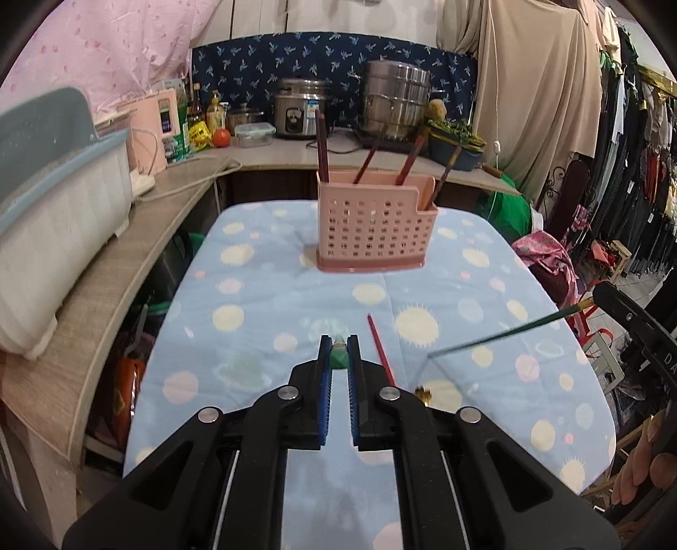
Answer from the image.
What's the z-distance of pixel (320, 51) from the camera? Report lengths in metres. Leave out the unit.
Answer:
0.88
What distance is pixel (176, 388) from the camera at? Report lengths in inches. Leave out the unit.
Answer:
9
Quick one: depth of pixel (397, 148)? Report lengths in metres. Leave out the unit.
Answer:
0.91
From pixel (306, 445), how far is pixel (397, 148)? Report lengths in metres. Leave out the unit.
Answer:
1.03
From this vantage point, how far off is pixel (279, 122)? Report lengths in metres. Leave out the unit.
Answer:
0.89
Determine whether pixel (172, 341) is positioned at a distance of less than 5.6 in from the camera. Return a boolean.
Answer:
false
